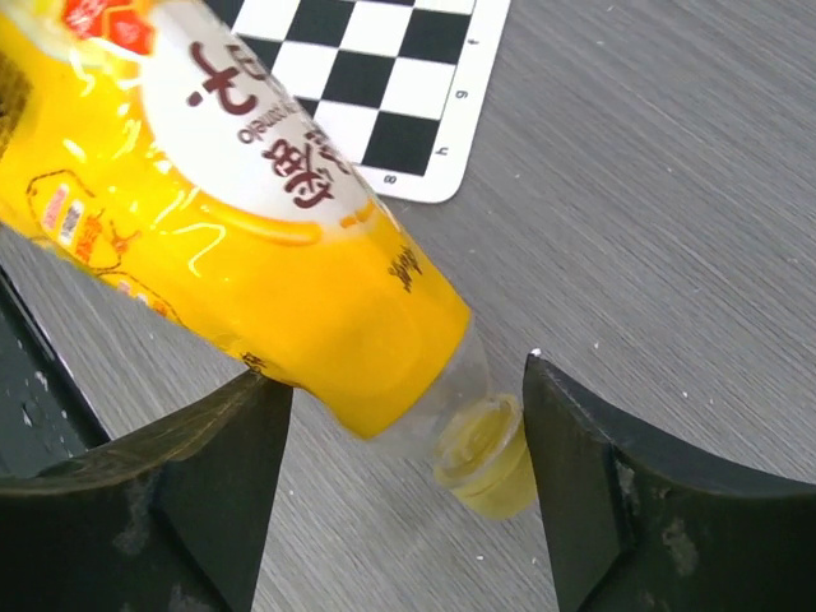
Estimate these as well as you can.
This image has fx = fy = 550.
Does the distance from the fingertips to the yellow cap at (482, 451), in a straight line, come to at most 0.5 in? Return a boolean. False
In terms of the image's left and right, which way does the yellow cap at (482, 451) go to reach the yellow bottle at (156, 165)? Left.
Ignoring horizontal offset, is the yellow bottle at (156, 165) down or up from the yellow cap at (482, 451) in the frame? Up.
